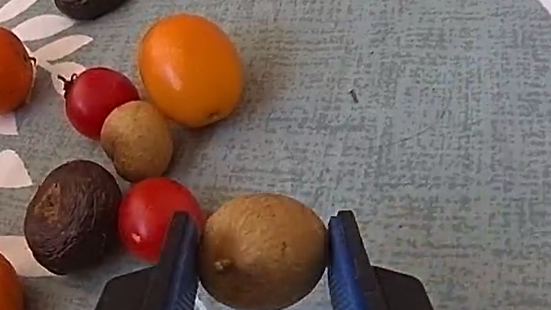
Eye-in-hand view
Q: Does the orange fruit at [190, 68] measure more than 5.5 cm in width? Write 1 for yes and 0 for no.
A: 0
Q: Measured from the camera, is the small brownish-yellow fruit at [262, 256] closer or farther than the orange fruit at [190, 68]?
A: Closer.
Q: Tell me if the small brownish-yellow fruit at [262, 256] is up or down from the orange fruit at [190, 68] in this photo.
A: Down.
